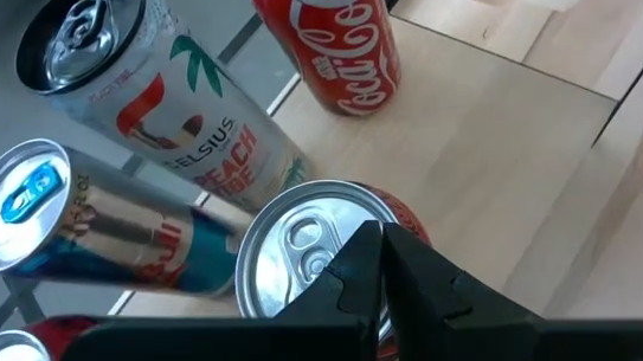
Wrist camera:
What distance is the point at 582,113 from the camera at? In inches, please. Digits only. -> 8.5
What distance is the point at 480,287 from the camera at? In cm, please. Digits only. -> 6.6
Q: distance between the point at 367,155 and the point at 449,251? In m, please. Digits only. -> 0.080
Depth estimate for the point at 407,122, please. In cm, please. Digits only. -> 25.2
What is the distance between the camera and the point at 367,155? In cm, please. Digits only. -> 25.4
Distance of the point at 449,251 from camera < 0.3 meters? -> yes
